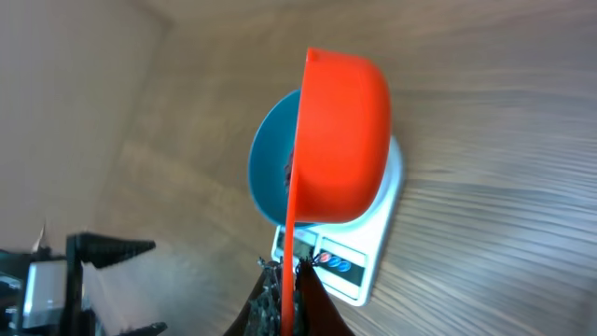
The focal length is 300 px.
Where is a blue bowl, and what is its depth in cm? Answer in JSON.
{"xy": [272, 146], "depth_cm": 40.9}
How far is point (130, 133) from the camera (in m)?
0.91
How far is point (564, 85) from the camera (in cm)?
29.4
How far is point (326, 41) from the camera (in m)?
0.51
